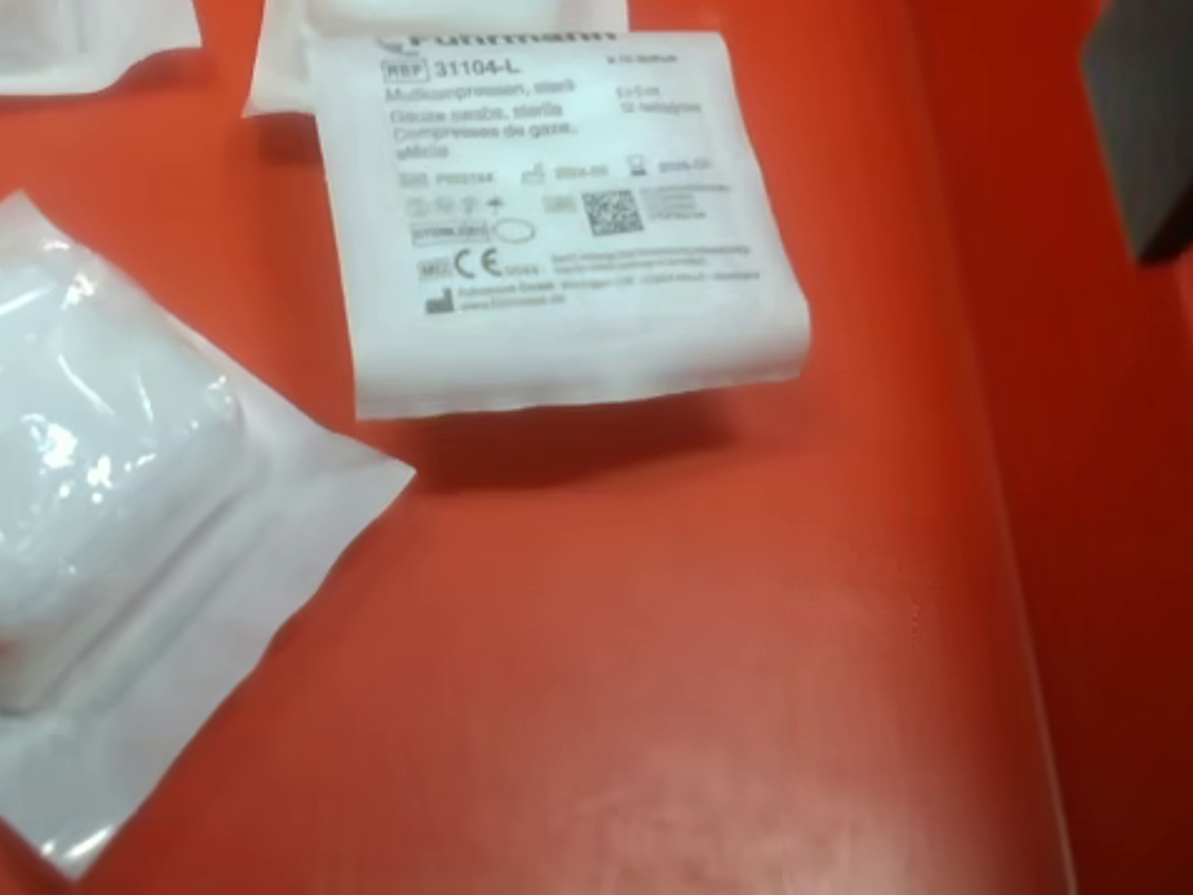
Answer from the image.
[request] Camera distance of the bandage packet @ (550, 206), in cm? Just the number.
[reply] 23.7
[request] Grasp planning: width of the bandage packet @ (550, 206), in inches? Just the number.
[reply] 2.8
